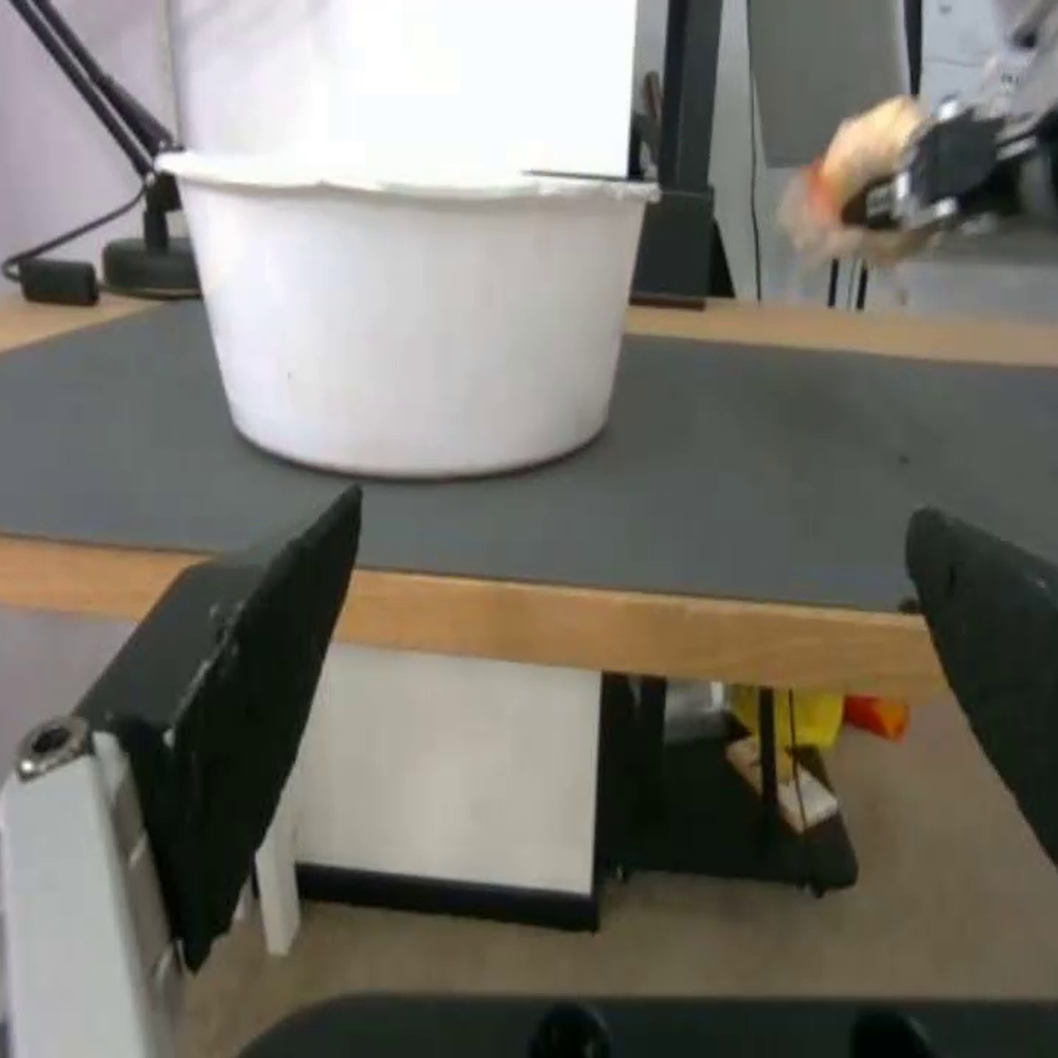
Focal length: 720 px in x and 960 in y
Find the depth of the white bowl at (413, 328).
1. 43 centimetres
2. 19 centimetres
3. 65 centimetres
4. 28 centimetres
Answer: 4
